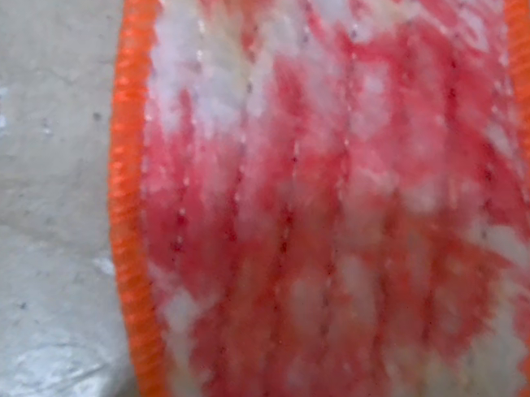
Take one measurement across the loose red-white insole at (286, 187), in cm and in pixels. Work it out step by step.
Actual size ~ 6.4 cm
Edge pixels: (140, 187), (527, 187)
Apparent size = 527 - 140 = 387 px
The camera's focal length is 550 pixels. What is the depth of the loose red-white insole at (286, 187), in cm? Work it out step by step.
Distance from the camera = focal length * actual size / apparent size = 550 * 6.4 / 387 = 9.1 cm
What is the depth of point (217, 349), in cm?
9.2
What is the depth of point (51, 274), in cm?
9.8
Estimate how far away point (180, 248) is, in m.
0.091
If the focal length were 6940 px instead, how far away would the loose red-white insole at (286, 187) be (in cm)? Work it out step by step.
Distance from the camera = focal length * actual size / apparent size = 6940 * 6.4 / 387 = 114.8 cm
